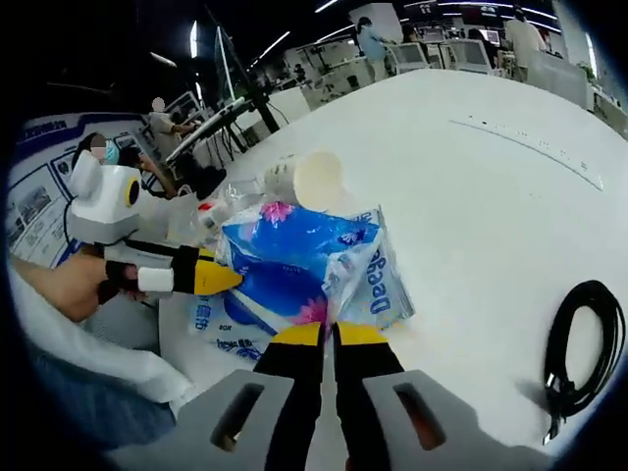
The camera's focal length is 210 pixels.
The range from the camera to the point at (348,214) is 213 mm.
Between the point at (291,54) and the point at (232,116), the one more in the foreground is the point at (232,116).
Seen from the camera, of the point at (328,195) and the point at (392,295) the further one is the point at (328,195).
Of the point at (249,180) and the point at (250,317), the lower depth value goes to the point at (250,317).
